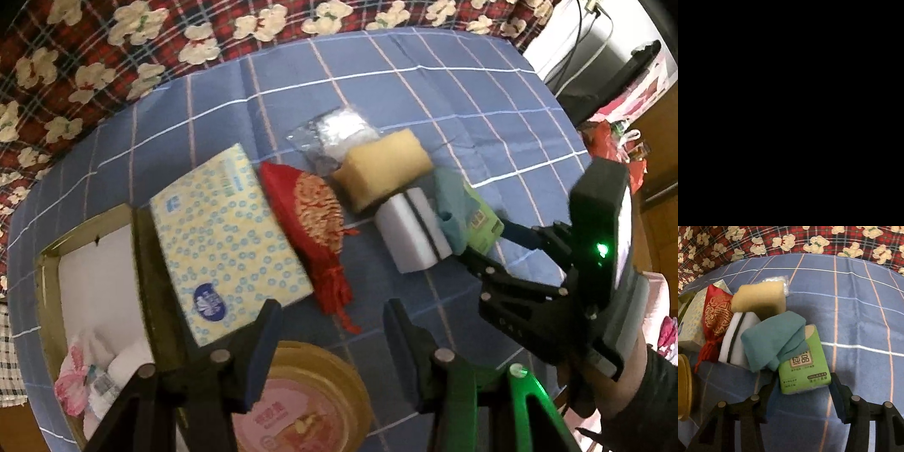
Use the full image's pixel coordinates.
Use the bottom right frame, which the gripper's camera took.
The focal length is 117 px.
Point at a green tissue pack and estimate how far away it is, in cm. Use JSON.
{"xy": [803, 366], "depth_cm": 10.7}
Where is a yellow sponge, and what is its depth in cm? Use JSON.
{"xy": [759, 298], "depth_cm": 11.5}
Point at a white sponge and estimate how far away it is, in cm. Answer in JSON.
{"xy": [737, 338], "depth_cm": 9.7}
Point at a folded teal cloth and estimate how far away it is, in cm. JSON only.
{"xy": [774, 339], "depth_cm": 10.0}
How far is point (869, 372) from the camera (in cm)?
12.8
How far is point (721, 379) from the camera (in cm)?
13.1
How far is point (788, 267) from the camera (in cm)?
23.4
